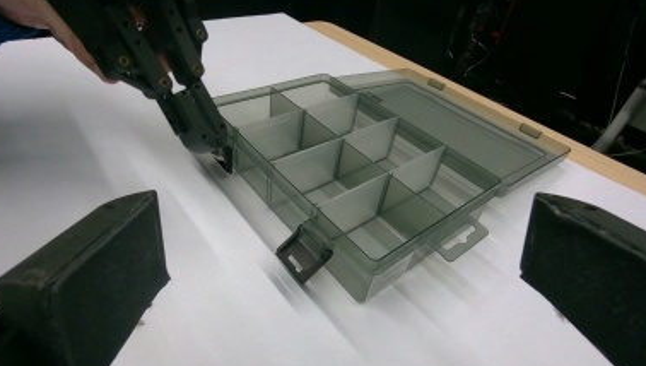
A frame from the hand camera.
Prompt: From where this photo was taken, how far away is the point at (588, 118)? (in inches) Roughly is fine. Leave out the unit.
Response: 65

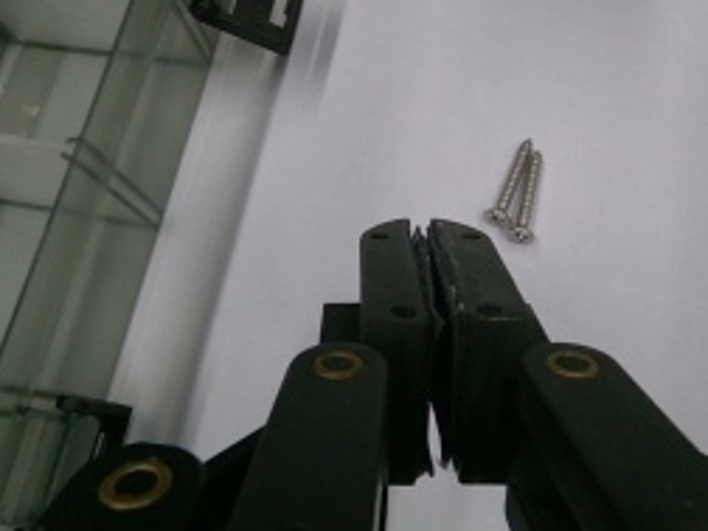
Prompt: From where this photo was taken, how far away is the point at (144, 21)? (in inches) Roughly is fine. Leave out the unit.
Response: 5

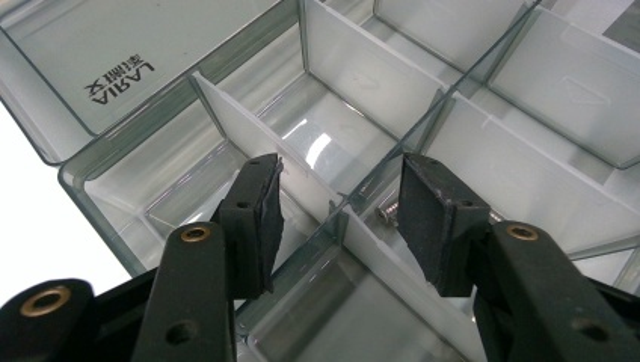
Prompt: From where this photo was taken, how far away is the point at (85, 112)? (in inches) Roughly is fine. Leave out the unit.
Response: 6

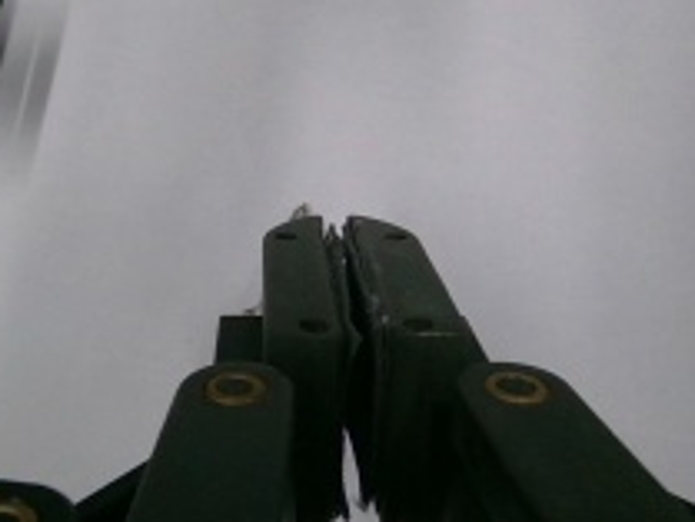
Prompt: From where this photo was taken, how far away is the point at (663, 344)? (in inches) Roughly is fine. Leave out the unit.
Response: 5

